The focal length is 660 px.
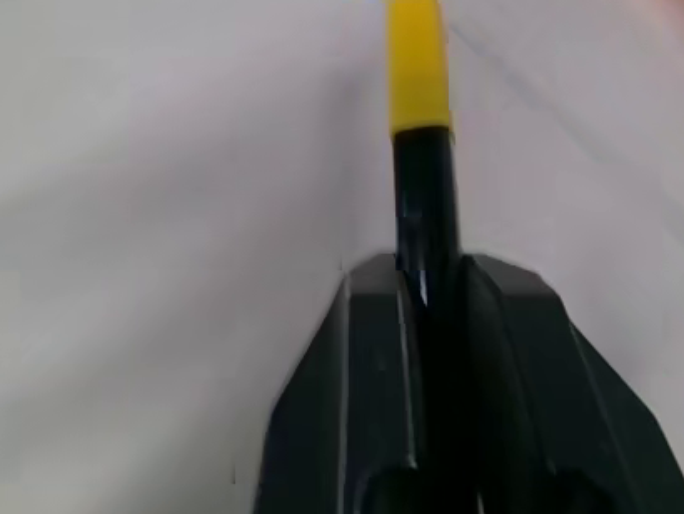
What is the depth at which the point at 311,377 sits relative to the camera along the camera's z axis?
7.1 centimetres

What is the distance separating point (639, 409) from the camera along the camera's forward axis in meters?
0.07

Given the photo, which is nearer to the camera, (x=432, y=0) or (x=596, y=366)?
(x=596, y=366)

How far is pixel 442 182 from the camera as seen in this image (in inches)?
3.83

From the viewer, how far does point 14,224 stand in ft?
0.50

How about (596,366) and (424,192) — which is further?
(424,192)

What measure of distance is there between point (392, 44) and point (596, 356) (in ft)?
0.21

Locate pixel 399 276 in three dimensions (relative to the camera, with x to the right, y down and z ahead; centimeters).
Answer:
(0.8, 0.3, 8.9)

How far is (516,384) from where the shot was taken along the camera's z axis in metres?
0.07

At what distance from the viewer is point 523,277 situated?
0.263 feet

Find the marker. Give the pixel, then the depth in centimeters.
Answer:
(422, 204), 9.5 centimeters

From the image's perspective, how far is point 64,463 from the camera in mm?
132

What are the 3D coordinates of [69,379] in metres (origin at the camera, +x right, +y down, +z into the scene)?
(-0.058, 0.026, 0.140)

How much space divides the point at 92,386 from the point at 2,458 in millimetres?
22

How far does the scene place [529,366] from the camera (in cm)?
6.5

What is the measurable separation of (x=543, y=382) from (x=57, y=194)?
0.13 metres

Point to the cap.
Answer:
(419, 54)

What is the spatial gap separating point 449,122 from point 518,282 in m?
0.04
